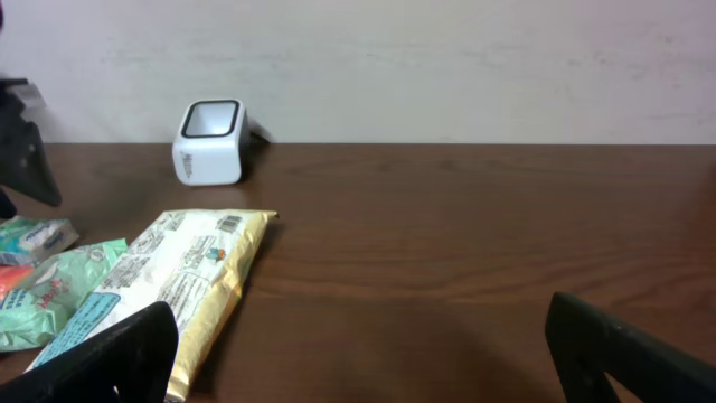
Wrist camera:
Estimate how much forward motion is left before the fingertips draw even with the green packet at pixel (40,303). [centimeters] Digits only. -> 14.2
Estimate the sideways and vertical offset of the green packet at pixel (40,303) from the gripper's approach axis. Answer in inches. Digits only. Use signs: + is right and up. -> -9.4, -4.5
